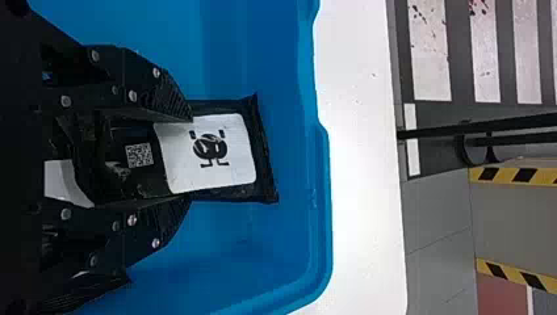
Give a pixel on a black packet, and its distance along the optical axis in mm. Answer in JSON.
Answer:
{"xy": [217, 154], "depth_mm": 197}

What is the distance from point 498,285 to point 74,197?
2708 mm

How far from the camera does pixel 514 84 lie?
2.350 meters

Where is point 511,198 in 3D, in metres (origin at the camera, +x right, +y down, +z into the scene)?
(1.412, 0.262, 1.741)

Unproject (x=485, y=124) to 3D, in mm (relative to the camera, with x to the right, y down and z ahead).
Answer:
(836, -134, 1164)

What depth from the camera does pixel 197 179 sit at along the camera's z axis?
18.5 cm

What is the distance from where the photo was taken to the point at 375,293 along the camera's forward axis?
329 millimetres

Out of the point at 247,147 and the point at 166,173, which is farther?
the point at 247,147

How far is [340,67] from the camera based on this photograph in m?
0.309

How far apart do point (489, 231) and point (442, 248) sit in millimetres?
410

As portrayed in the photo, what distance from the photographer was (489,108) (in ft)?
6.905

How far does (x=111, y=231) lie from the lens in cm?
11.9

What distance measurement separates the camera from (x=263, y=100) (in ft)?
0.762

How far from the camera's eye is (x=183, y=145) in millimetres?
185

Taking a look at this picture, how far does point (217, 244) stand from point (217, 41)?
0.546 feet

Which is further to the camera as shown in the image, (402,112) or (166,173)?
(402,112)

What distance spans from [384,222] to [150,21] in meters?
0.312

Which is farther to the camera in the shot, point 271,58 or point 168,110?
point 271,58
